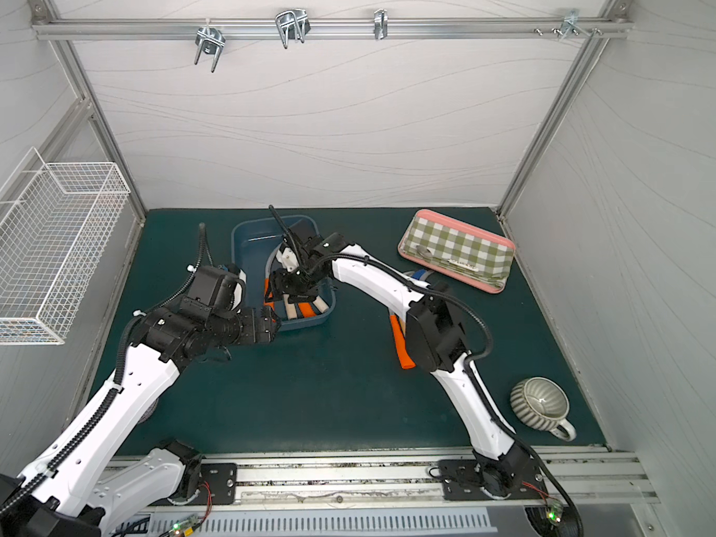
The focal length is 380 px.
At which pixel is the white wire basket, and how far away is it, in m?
(20, 272), 0.690 m
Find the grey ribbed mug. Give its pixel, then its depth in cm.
(541, 402), 84.9 cm
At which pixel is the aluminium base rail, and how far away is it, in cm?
(461, 478), 75.1 cm
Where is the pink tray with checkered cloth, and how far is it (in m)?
(461, 250), 1.132 m
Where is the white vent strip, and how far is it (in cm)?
(213, 522), 71.2 cm
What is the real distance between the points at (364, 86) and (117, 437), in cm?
87.9
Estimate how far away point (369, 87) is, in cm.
95.0
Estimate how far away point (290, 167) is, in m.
1.137
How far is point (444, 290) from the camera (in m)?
0.612
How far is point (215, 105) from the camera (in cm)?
98.6
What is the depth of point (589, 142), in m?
0.911
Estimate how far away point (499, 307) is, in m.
1.030
